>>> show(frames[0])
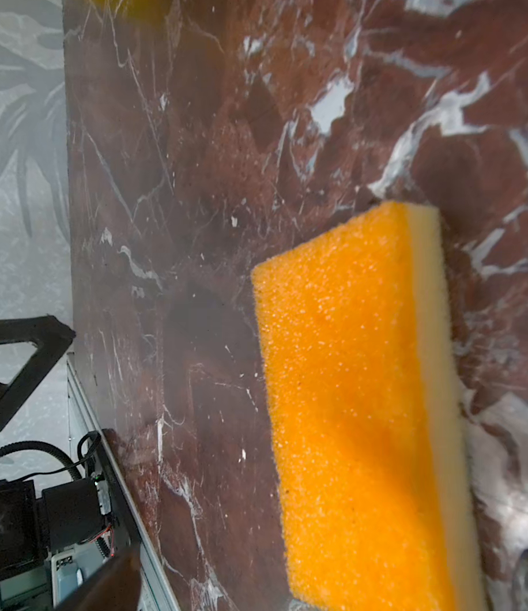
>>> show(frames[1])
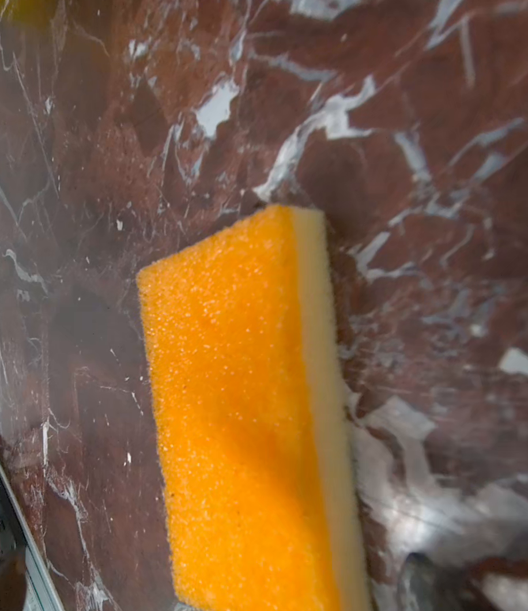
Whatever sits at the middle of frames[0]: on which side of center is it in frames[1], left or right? left
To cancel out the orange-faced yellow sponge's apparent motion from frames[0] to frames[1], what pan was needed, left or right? left
